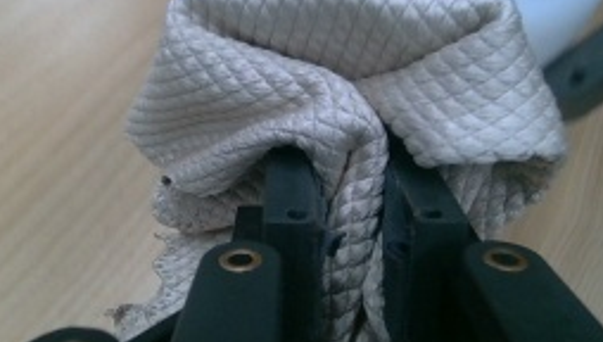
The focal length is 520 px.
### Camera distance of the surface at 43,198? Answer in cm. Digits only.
19.8

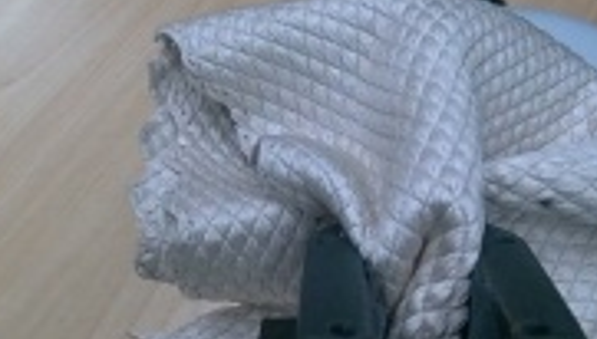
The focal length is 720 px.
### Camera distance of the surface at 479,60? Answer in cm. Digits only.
10.8

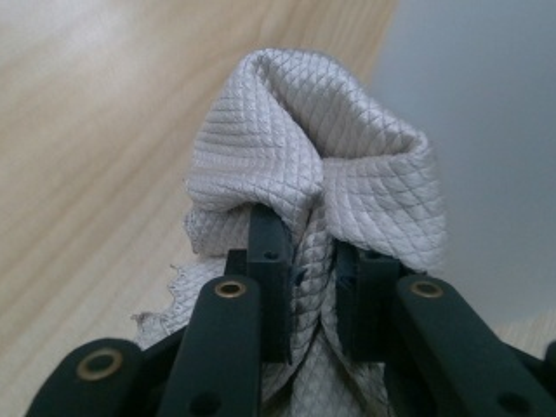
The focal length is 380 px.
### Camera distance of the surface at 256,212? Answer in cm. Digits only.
9.1

